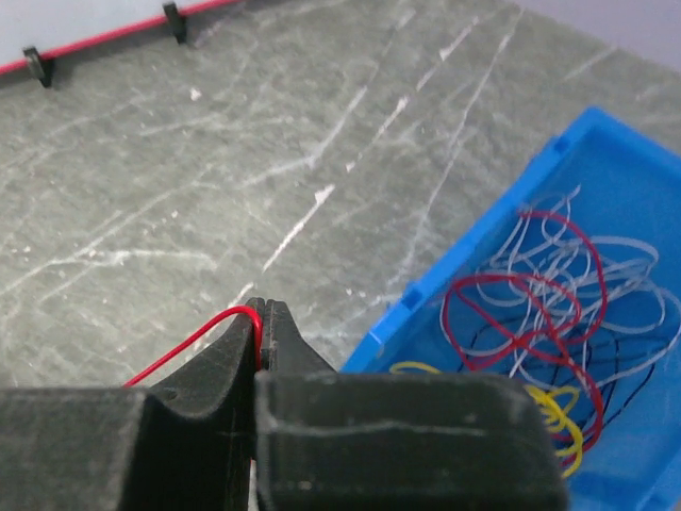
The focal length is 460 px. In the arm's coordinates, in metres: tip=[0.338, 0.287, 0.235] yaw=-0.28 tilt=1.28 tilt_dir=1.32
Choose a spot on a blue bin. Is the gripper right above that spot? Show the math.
Blue bin: at (651, 199)
Where the gripper would land: (312, 392)
Offset right in the image: about 0.222 m
Offset up in the image: about 0.101 m
Image right, in the arm's axes = (cos(yaw), sin(yaw)) = (cos(-0.28), sin(-0.28)) = (0.961, -0.276)
Image up, in the arm's axes = (-sin(yaw), cos(yaw)) = (0.276, 0.961)
Move = offset right * image right + offset up * image up = 0.222 * (0.961, -0.276) + 0.101 * (0.276, 0.961) = (0.241, 0.036) m
New position = tip + move = (0.338, 0.287) + (0.241, 0.036) = (0.579, 0.323) m
Distance to move = sqrt(0.241^2 + 0.036^2) = 0.244 m
Lined up (within 0.02 m)? 0.244 >= 0.02, so no
